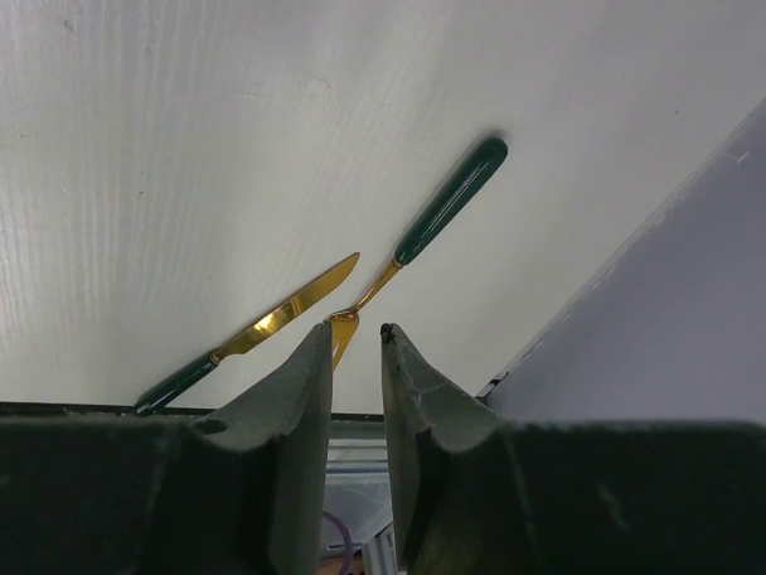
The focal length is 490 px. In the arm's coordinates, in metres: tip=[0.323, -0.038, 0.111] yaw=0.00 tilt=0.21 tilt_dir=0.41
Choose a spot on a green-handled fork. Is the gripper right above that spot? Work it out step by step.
Green-handled fork: pixel (486, 158)
Going straight down, the gripper lands at: (314, 152)
Gap right in the image ~ 0.077 m
Gap up in the image ~ -0.005 m
Image right, in the arm's axes = (cos(yaw), sin(yaw)) = (cos(0.00), sin(0.00)) = (1.000, 0.000)
Image up, in the arm's axes = (-sin(yaw), cos(yaw)) = (0.000, 1.000)
Move = gap right * image right + gap up * image up = 0.077 * (1.000, 0.000) + (-0.005) * (0.000, 1.000) = (0.077, -0.005) m
New position = tip + move = (0.323, -0.038) + (0.077, -0.005) = (0.400, -0.043) m
Distance to move = sqrt(0.077**2 + (-0.005)**2) = 0.077 m
Lined up (within 0.02 m)? 0.077 >= 0.02, so no
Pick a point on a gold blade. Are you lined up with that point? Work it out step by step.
Gold blade: pixel (321, 285)
Going straight down, the gripper lands at: (314, 152)
Gap right in the image ~ -0.002 m
Gap up in the image ~ -0.086 m
Image right, in the arm's axes = (cos(yaw), sin(yaw)) = (cos(0.00), sin(0.00)) = (1.000, 0.000)
Image up, in the arm's axes = (-sin(yaw), cos(yaw)) = (0.000, 1.000)
Move = gap right * image right + gap up * image up = -0.002 * (1.000, 0.000) + (-0.086) * (0.000, 1.000) = (-0.002, -0.086) m
New position = tip + move = (0.323, -0.038) + (-0.002, -0.086) = (0.321, -0.124) m
Distance to move = sqrt((-0.002)**2 + (-0.086)**2) = 0.086 m
Lined up (within 0.02 m)? 0.086 >= 0.02, so no
